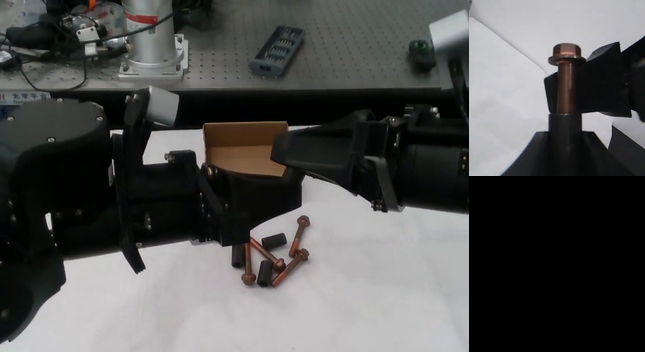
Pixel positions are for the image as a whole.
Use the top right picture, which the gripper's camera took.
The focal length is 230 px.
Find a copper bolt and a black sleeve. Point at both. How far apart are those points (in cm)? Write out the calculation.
Copper bolt: at (565, 81), depth ≈ 11.8 cm
Black sleeve: at (565, 147), depth ≈ 10.5 cm
Offset across the image ≈ 3.0 cm
Depth offset = 11.8 - 10.5 = 1.3 cm
Distance = √(offset across the image² + depth offset²) = √(3.0² + 1.3²) = 3.3 cm
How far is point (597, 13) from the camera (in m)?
0.641
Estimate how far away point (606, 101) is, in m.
0.166
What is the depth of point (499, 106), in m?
0.512
